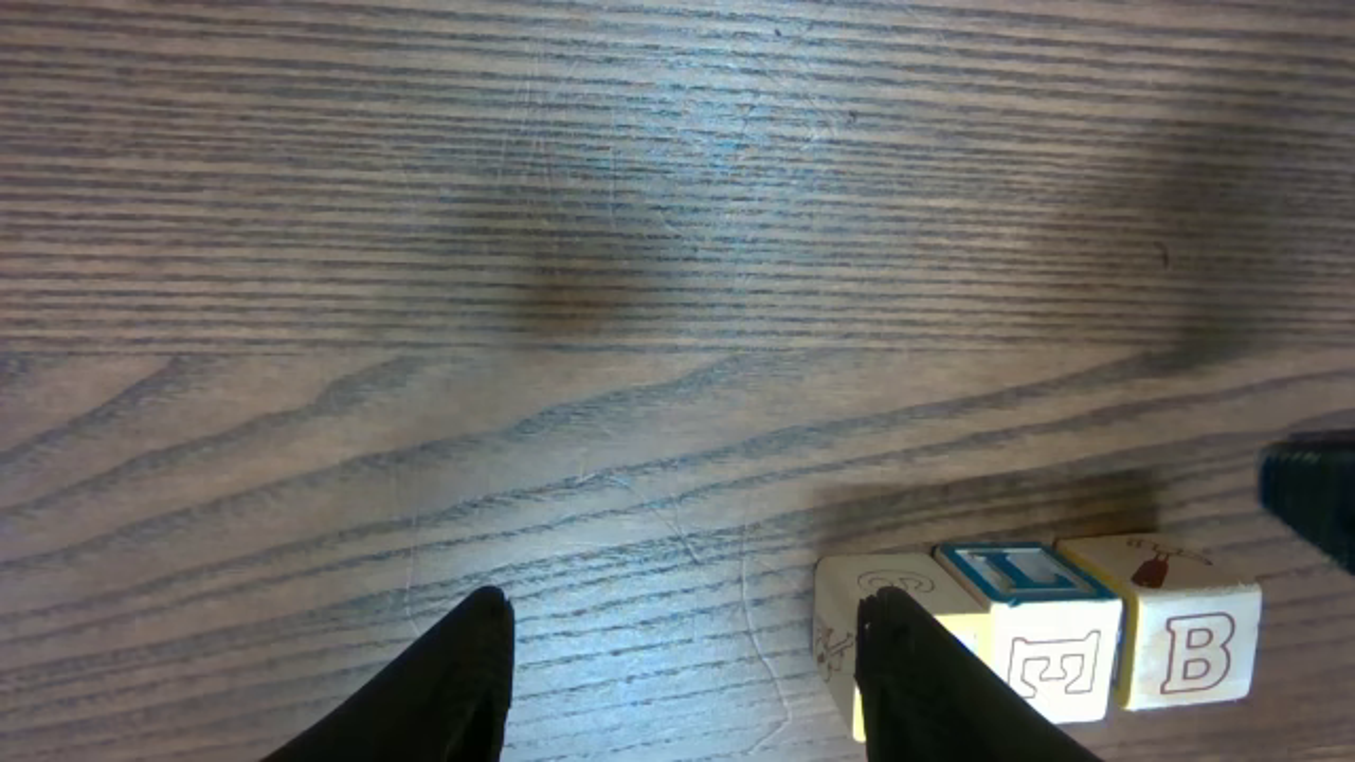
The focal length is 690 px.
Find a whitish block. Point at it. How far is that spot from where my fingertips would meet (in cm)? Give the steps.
Where the fingertips would meet: at (673, 625), depth ≈ 9.5 cm
Whitish block: at (1193, 602), depth ≈ 15.1 cm
Ahead = object depth - fingertip depth = 15.1 - 9.5 = 5.6 cm
Right of the fingertips ≈ 11.5 cm
Down from the fingertips ≈ 1.5 cm
Straight-line distance = √(ahead² + right² + down²) = √(5.6² + 11.5² + 1.5²) = 12.9 cm
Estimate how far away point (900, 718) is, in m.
0.079
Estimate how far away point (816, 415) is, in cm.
16.4
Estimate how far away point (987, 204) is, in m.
0.159
